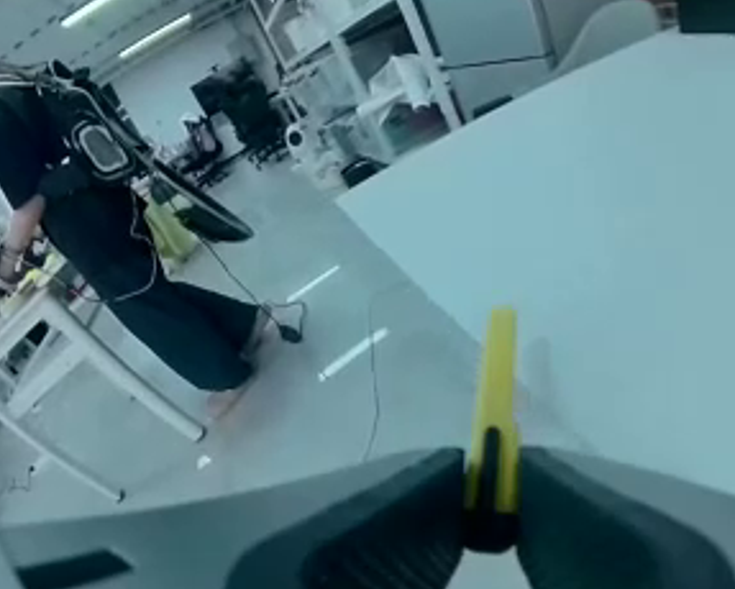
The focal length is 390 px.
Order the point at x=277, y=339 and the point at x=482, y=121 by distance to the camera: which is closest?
the point at x=482, y=121
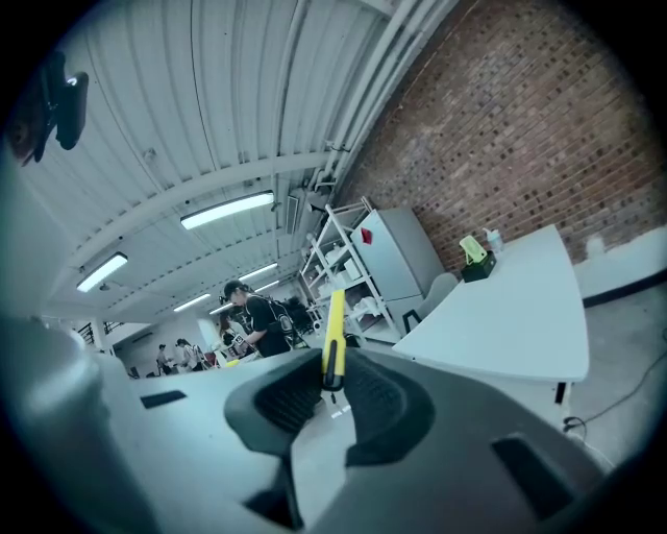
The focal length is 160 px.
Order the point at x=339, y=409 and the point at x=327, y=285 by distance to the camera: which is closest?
the point at x=339, y=409
